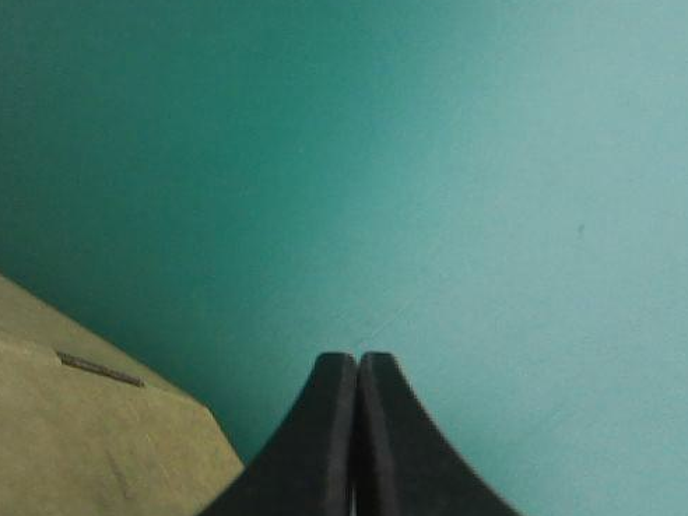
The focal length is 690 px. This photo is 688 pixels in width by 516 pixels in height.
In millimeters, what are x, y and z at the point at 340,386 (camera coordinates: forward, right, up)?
(105, -1, -19)

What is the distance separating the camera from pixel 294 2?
403 mm

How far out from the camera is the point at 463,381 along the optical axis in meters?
0.332

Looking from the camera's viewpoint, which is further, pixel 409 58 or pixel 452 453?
pixel 409 58

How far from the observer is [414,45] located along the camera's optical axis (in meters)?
0.386

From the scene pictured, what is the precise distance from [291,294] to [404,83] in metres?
0.133

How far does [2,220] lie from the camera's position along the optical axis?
383 mm

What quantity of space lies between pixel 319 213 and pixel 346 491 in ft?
0.939

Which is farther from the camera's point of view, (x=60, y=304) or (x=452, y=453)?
(x=60, y=304)

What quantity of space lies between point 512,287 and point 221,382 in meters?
0.151

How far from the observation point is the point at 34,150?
393 millimetres

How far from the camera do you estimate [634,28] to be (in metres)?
0.373

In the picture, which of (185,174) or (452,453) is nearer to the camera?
(452,453)

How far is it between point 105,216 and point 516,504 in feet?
0.830

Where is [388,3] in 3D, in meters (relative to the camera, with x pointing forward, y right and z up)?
(0.395, 0.026, 0.148)

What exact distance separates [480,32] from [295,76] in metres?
0.107

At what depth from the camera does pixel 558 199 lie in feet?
1.151

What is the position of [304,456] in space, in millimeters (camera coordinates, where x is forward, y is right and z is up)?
(86, -5, -24)

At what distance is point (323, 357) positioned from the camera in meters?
0.117

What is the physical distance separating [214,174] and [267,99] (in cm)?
5.2

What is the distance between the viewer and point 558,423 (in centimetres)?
32.3
